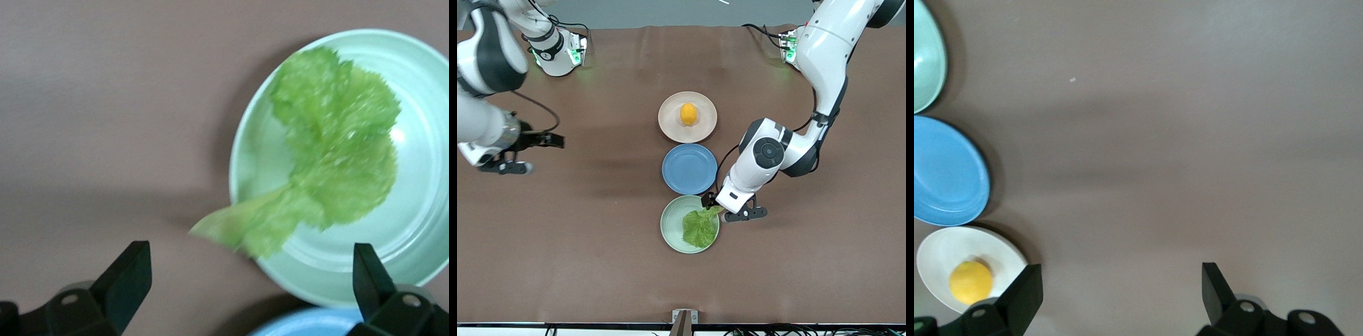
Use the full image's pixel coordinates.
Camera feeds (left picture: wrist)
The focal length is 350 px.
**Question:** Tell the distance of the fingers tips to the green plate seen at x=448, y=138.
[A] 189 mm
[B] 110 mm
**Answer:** [A]

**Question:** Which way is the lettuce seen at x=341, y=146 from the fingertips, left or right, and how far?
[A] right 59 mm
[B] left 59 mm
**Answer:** [A]

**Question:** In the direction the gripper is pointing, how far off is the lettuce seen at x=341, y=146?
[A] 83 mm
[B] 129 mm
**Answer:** [A]

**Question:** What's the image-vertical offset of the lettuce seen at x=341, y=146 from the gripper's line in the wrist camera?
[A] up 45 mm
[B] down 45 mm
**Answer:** [A]

